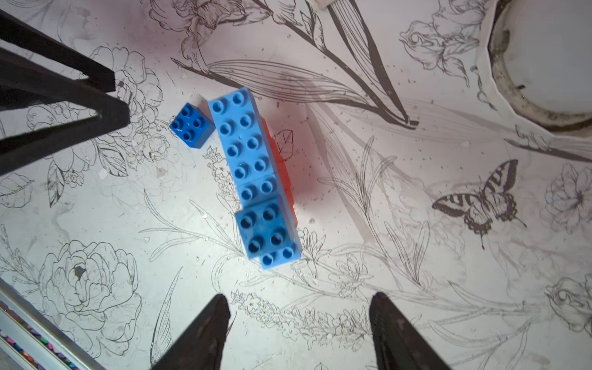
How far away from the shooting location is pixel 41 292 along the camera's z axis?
0.283 metres

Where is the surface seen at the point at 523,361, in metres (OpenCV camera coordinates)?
(0.238, 0.171, 0.236)

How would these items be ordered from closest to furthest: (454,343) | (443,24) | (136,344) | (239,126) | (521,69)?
(239,126) < (521,69) < (443,24) < (454,343) < (136,344)

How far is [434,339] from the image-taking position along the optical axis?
24.3 cm

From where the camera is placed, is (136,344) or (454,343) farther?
(136,344)

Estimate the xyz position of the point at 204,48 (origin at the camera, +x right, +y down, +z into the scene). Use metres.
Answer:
(-0.101, -0.141, 0.245)

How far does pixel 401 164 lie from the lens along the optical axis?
0.769 feet

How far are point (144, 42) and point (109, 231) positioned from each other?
207 mm

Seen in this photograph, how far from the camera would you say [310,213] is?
24.7cm

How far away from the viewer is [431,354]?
6.4cm

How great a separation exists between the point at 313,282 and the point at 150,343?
207mm

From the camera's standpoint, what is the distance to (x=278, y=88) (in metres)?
0.241

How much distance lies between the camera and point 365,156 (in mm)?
237

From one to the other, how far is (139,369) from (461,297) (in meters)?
0.376

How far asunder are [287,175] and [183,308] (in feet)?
0.621

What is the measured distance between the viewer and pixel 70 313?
0.282 meters

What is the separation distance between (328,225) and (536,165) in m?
0.216

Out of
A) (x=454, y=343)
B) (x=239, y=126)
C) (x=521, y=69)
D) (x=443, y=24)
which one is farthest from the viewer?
(x=454, y=343)

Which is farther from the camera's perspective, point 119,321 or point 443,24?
point 119,321

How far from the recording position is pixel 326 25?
232 mm

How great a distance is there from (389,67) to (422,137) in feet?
0.249

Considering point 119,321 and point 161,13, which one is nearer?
point 161,13

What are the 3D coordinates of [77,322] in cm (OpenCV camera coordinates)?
(-26.5, 15.5, 28.1)
